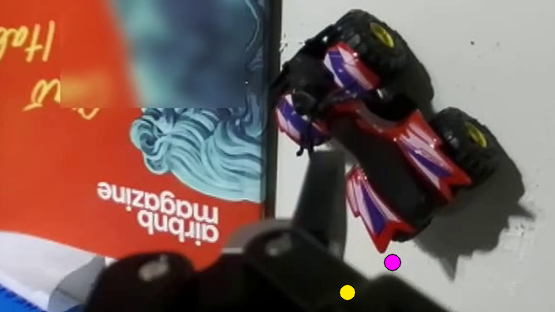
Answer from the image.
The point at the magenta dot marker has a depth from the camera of 30.3 cm.
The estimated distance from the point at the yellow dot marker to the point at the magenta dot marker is 21.0 cm.
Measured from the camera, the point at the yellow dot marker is 9.9 cm away.
